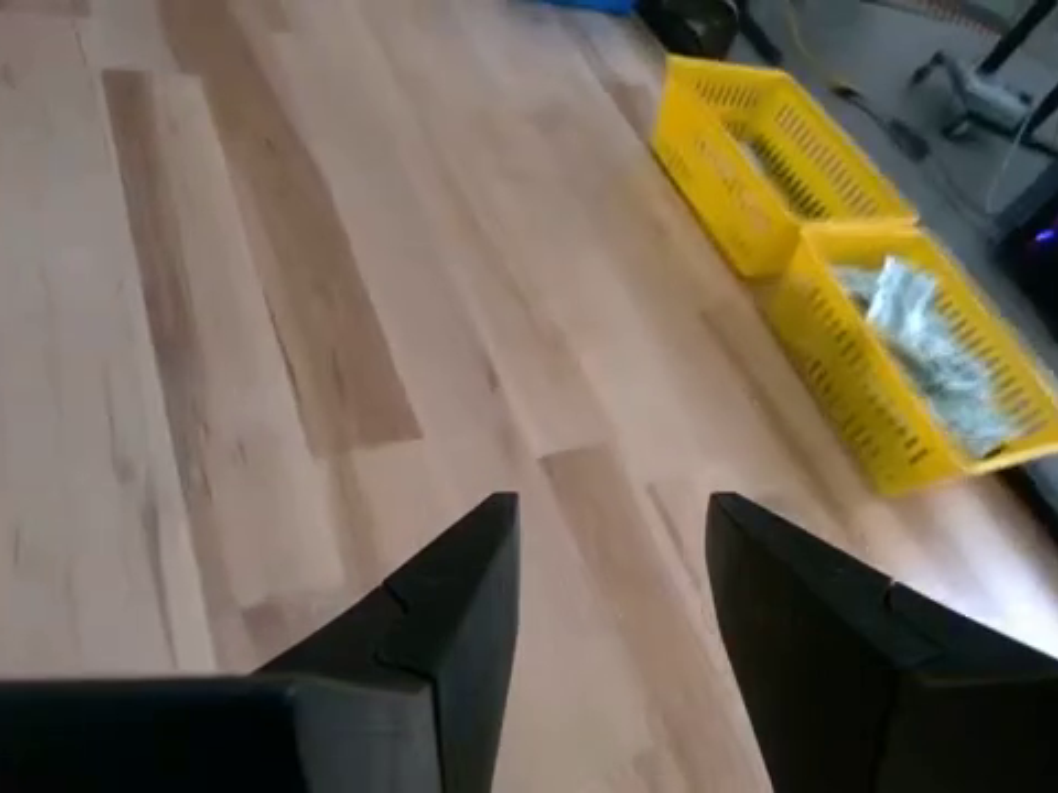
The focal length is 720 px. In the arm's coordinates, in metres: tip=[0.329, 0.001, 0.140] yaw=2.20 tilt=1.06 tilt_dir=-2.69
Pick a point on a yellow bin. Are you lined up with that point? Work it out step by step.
Yellow bin: at (891, 432)
Spot straight below the gripper: (443, 747)
Gap right in the picture ≈ 0.200 m
Gap up in the picture ≈ 0.152 m
Picture right, in the arm's axes = (cos(yaw), sin(yaw)) = (cos(2.20), sin(2.20)) = (-0.589, 0.808)
Picture up, in the arm's axes = (-sin(yaw), cos(yaw)) = (-0.808, -0.589)
Move = gap right · picture right + gap up · picture up = 0.200 · (-0.589, 0.808) + 0.152 · (-0.808, -0.589) = (-0.241, 0.072) m
Target = tip + move = (0.329, 0.001) + (-0.241, 0.072) = (0.088, 0.073) m
Length of the move = √((-0.241)² + 0.072²) = 0.252 m
Lined up (within 0.02 m)? 0.252 ≥ 0.02, so no
